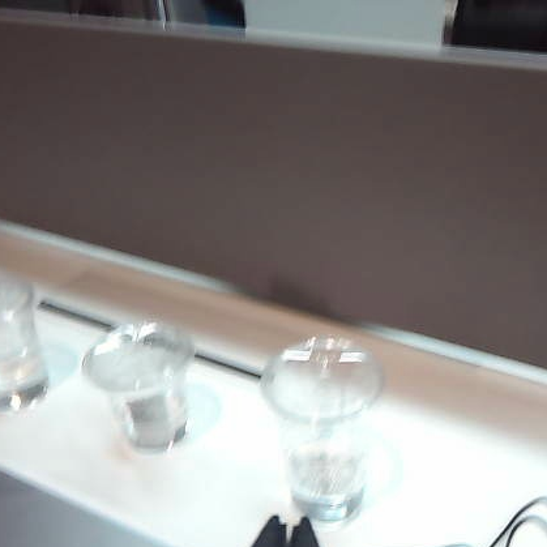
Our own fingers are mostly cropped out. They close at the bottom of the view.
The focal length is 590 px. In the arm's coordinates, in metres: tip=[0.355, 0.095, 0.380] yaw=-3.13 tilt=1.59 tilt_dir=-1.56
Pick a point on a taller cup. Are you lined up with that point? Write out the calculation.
Taller cup: pixel (321, 423)
Spot straight below the gripper: below the picture
Error right in the picture ≈ -0.010 m
Error up in the picture ≈ 0.261 m
Picture right, in the arm's axes = (cos(yaw), sin(yaw)) = (cos(-3.13), sin(-3.13)) = (-1.000, -0.012)
Picture up, in the arm's axes = (-sin(yaw), cos(yaw)) = (0.012, -1.000)
Move = error right · picture right + error up · picture up = -0.010 · (-1.000, -0.012) + 0.261 · (0.012, -1.000) = (0.013, -0.261) m
Target = tip + move = (0.355, 0.095) + (0.013, -0.261) = (0.368, -0.166) m
Length of the move = √(0.013² + (-0.261)²) = 0.261 m
Lined up (within 0.02 m)? 0.261 ≥ 0.02, so no
